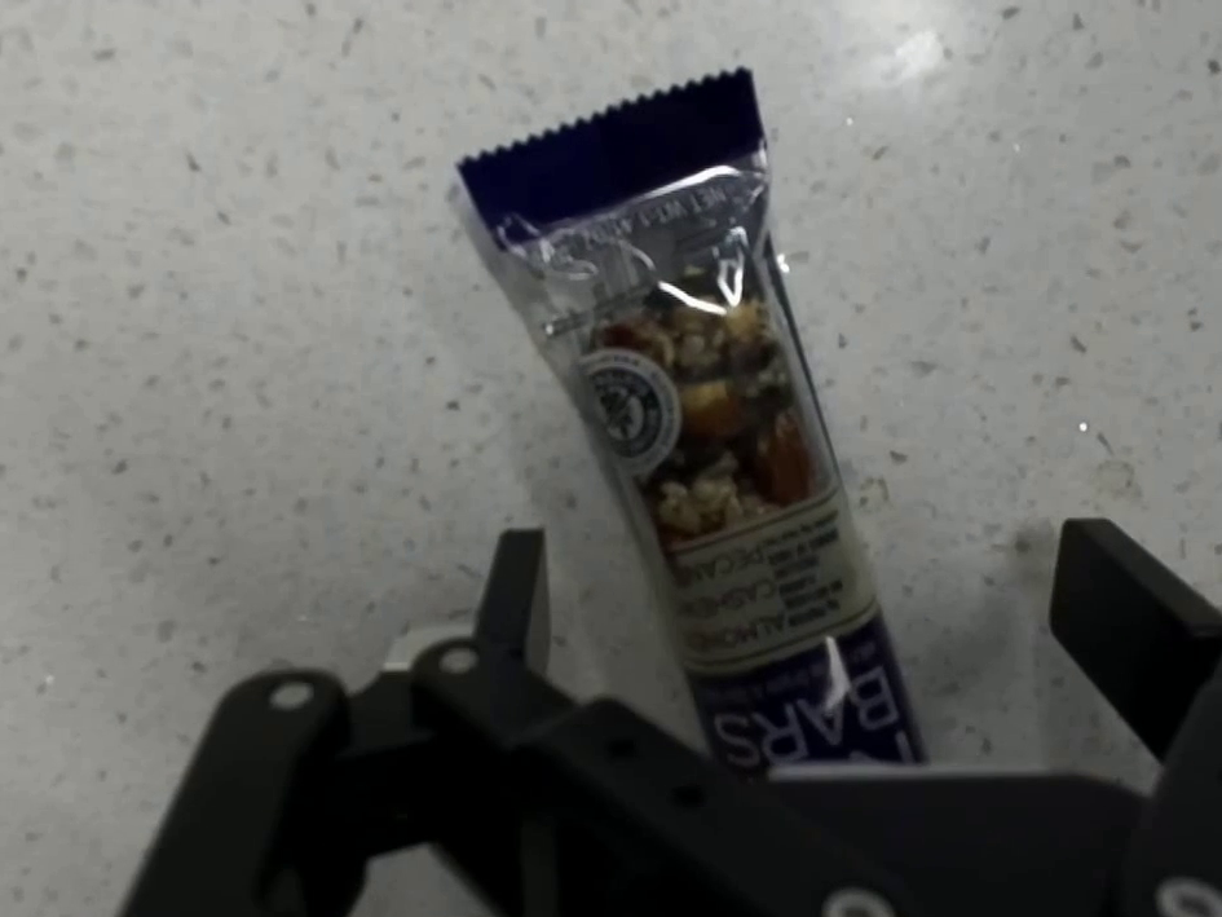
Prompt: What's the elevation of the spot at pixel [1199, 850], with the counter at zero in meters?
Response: 0.097 m.

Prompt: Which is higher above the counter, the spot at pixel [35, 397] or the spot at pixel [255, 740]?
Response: The spot at pixel [255, 740].

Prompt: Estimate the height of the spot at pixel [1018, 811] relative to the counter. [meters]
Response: 0.084 m.

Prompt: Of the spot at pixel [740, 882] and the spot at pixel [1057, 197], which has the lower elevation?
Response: The spot at pixel [1057, 197].

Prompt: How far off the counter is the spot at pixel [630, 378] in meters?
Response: 0.017 m.

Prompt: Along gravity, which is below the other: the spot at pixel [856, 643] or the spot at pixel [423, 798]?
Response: The spot at pixel [856, 643].

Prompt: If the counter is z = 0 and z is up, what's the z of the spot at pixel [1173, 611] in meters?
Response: 0.046 m.

